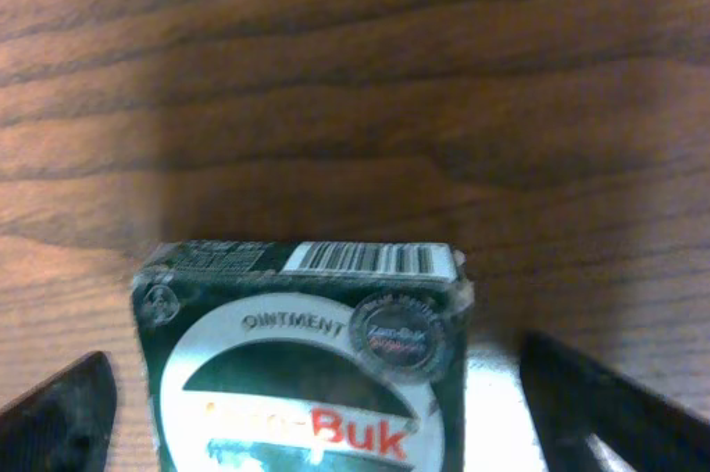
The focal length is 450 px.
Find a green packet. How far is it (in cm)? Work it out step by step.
Position in the image: (303, 333)
Edges: (145, 356), (464, 356)
Apparent size = 464 − 145 = 319 px
Actual size ≈ 5.8 cm
Distance from the camera = focal length × actual size ÷ apparent size = 450 × 5.8 ÷ 319 = 8.2 cm
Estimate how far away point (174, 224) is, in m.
0.108
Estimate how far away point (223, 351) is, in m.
0.081
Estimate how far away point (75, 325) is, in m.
0.121
